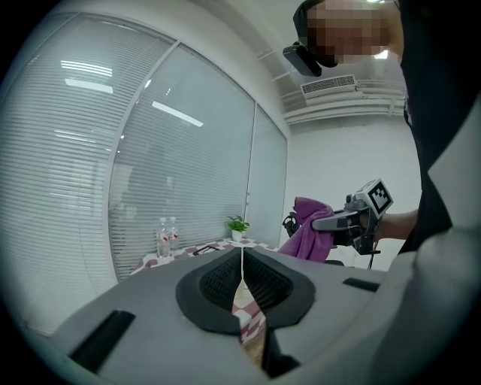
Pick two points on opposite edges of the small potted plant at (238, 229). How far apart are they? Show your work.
Physical size ≈ 17.0 cm
Endpoints: (229, 222), (244, 234)
Size in pixels = √((244 - 229)² + (234 - 222)²) = 19 px
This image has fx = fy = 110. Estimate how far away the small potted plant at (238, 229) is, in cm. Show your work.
Distance from the camera = focal length × physical size / size in pixels = 110 × 17.0 / 19 = 98.4 cm
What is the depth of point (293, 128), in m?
2.147
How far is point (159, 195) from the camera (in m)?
0.591
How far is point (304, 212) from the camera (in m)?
0.241
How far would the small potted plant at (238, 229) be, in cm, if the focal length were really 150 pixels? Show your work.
Distance from the camera = focal length × physical size / size in pixels = 150 × 17.0 / 19 = 134.2 cm
